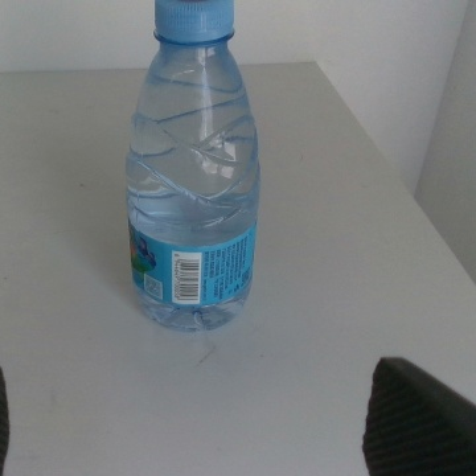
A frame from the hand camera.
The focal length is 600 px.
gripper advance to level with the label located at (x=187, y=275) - 16.3 centimetres
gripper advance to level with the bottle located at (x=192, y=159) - 15.4 centimetres
